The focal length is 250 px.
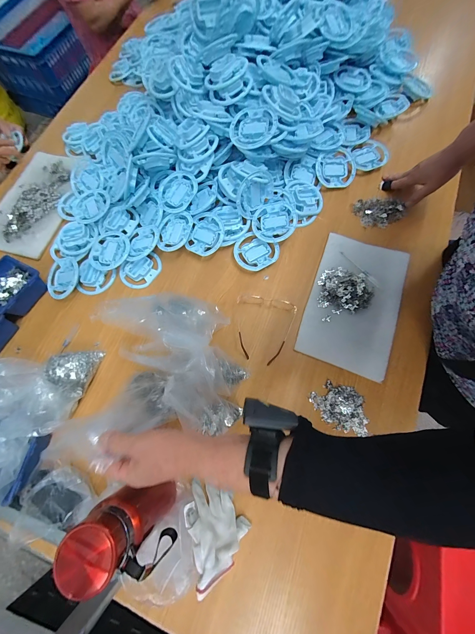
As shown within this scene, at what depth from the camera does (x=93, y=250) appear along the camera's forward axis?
0.633 metres

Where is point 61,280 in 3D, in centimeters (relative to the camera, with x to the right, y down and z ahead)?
(-44.1, -9.2, 61.9)

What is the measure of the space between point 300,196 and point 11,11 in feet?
6.982

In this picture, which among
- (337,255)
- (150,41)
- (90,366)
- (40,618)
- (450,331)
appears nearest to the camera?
(450,331)

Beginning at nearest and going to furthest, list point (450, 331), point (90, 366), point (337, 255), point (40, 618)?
point (450, 331) → point (90, 366) → point (337, 255) → point (40, 618)

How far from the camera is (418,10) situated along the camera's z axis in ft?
3.657

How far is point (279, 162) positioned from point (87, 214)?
20.56 inches

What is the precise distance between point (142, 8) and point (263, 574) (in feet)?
5.829

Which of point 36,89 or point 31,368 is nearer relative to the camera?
point 31,368

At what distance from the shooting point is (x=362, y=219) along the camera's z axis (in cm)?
63.2

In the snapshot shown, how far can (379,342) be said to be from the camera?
539mm

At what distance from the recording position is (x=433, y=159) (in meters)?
0.529

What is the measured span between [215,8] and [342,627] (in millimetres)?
1236

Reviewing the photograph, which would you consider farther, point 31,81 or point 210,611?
point 31,81

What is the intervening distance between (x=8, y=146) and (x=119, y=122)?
33.8 cm

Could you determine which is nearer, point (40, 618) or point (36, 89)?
point (40, 618)

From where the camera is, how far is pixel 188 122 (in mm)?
588

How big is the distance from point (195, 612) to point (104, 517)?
293 millimetres

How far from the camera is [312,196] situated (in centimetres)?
62.4

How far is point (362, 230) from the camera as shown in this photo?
2.041ft

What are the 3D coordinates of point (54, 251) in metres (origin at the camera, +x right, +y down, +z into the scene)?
(-0.481, -0.173, 0.650)

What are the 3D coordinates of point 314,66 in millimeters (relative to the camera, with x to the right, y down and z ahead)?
(198, -643, 636)

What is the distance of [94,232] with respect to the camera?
652mm
